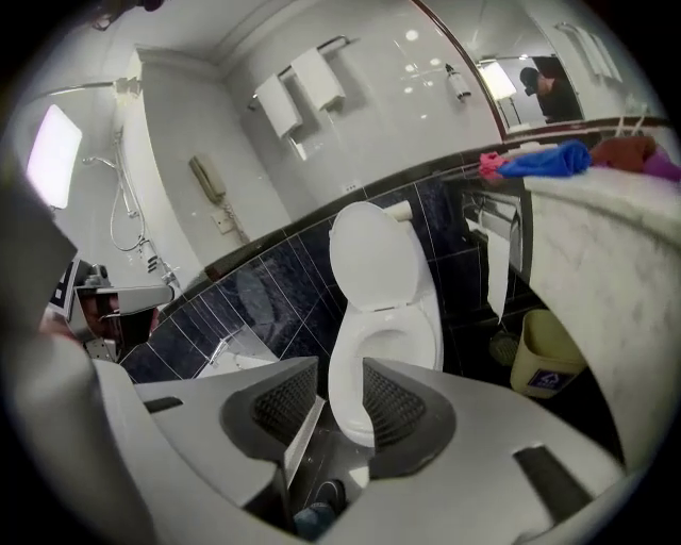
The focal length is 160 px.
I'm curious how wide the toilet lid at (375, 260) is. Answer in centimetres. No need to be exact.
Measured across, the toilet lid at (375, 260) comes to 34 cm.
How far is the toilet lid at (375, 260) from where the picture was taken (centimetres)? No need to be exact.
Measured from the camera, the toilet lid at (375, 260) is 62 cm away.
